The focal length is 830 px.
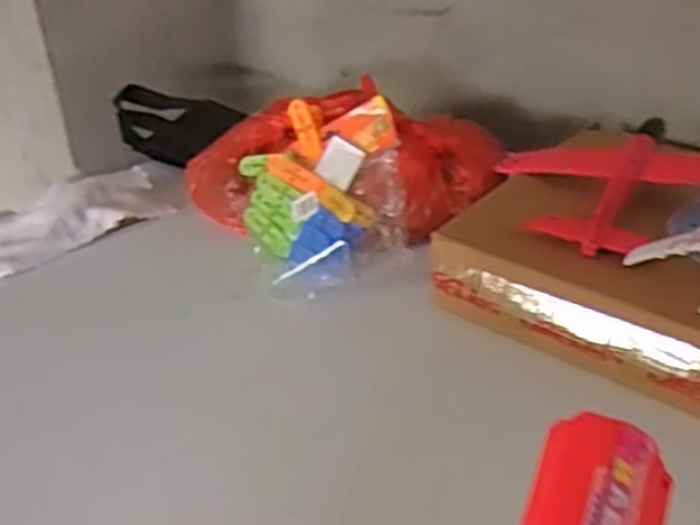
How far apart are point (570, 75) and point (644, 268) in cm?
38.7

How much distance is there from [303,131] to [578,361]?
0.331m

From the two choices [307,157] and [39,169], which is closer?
[307,157]

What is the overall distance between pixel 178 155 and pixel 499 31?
39.5cm

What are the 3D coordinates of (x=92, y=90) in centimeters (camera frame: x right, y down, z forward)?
(-33.1, -22.2, 107.2)

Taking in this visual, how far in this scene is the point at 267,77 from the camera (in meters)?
1.251

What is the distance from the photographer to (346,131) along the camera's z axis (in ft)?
2.470

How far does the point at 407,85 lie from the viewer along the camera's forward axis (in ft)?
3.389

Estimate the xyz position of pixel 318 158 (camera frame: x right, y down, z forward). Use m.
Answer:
(-0.029, -0.095, 0.761)

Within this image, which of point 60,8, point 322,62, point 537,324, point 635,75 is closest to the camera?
point 537,324

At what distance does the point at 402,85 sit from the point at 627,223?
0.446 m

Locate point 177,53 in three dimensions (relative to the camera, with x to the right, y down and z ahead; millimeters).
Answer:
(-243, -295, 1173)

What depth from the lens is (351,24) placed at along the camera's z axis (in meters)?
1.065

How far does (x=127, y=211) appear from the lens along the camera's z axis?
838 millimetres

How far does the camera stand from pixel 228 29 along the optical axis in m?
1.215

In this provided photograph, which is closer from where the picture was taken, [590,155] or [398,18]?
[590,155]

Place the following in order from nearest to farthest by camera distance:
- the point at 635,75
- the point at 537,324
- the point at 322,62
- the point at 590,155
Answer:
the point at 537,324 → the point at 590,155 → the point at 635,75 → the point at 322,62

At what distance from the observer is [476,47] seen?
968 millimetres

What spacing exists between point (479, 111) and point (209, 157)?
0.350 m

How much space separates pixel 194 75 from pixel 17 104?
24.5cm

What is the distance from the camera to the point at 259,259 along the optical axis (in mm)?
734

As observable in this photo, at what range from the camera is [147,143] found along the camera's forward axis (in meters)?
0.973

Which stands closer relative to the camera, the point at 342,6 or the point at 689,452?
the point at 689,452
